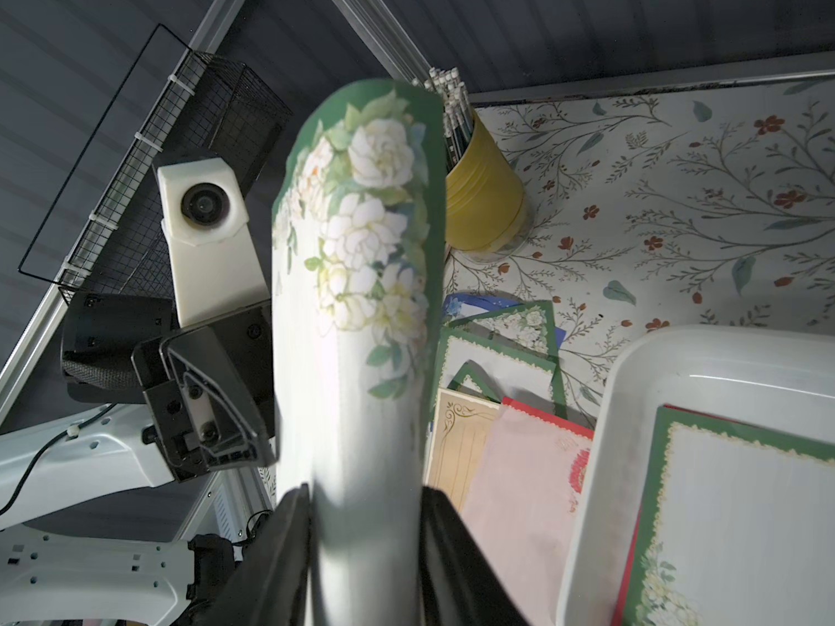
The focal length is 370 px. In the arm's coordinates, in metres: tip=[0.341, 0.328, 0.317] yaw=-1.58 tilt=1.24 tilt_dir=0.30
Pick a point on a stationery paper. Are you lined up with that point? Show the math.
Stationery paper: at (518, 515)
Going straight down, the gripper lands at: (646, 575)
Offset right in the picture: about -0.079 m
Offset up in the picture: about 0.042 m
Picture right, in the arm's axes = (cos(yaw), sin(yaw)) = (cos(-1.58), sin(-1.58)) = (-0.009, -1.000)
Picture up, in the arm's axes = (-sin(yaw), cos(yaw)) = (1.000, -0.009)
Move = offset right * picture right + offset up * picture up = -0.079 * (-0.009, -1.000) + 0.042 * (1.000, -0.009) = (0.043, 0.079) m
Goal = tip + move = (0.341, 0.328) + (0.043, 0.079) = (0.384, 0.407) m
Length of the move = sqrt(0.043^2 + 0.079^2) = 0.090 m
Lined up (within 0.02 m)? 0.090 >= 0.02, so no
